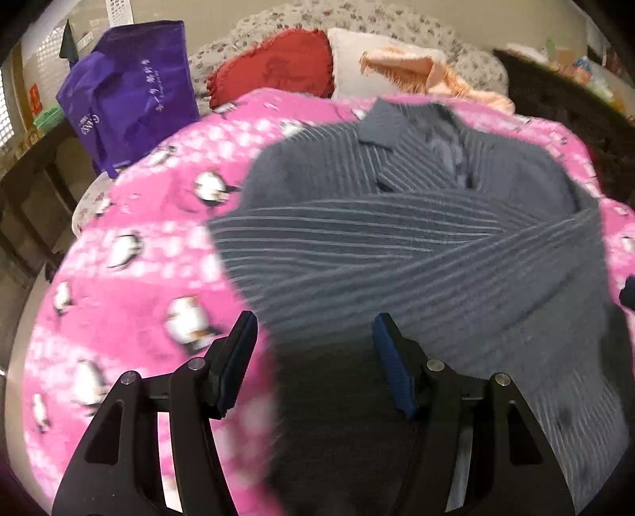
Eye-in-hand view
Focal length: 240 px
At what distance from the camera does the grey pinstriped jacket near x=397, y=253 appear?
Approximately 0.164 m.

Work out how far the peach cloth near x=428, y=75 is from the camera's viewpoint.
Approximately 0.470 m.

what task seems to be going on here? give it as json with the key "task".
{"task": "folding a striped grey garment on a bed"}

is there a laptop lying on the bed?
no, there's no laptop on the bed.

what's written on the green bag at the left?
the bag is purple, not green, and its white writing is hard to read.

